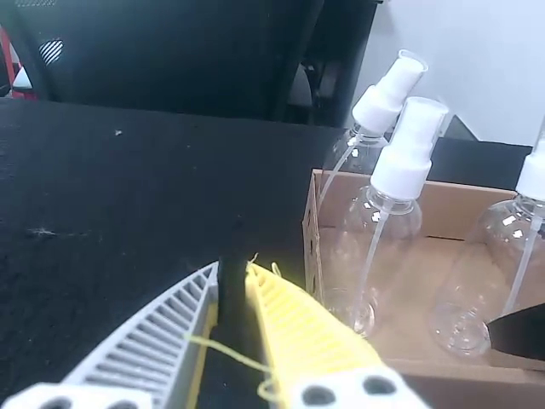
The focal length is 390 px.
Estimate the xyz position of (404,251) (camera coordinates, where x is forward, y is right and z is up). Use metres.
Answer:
(0.201, 0.073, -0.027)

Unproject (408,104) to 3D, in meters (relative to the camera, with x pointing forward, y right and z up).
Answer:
(0.166, 0.062, 0.041)

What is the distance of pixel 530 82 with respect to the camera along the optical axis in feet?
3.19

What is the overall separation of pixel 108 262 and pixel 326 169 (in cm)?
15.9

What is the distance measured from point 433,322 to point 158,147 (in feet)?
0.90

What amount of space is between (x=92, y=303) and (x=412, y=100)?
208mm

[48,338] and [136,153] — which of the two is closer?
[48,338]

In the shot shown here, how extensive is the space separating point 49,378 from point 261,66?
497 millimetres

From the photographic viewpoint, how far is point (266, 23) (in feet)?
1.79

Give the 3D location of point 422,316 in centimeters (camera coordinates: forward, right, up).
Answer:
(24.9, 10.2, -7.4)

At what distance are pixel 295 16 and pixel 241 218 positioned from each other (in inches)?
14.49

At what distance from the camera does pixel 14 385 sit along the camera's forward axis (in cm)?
19.4

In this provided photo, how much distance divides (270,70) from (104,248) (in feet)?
1.37

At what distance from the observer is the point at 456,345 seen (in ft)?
0.78

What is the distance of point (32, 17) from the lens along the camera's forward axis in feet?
1.69

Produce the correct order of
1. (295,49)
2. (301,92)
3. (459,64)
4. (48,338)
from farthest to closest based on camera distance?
(459,64), (301,92), (295,49), (48,338)

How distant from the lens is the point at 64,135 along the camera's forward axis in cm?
36.8

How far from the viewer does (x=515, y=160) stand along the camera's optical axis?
424 mm

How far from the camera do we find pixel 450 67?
1.33 metres

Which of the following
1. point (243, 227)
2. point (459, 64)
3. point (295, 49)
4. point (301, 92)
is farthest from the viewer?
point (459, 64)

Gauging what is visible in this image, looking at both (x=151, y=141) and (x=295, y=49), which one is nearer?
(x=151, y=141)

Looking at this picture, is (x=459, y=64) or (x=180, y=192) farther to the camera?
(x=459, y=64)

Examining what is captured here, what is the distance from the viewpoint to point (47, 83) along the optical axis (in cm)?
56.7
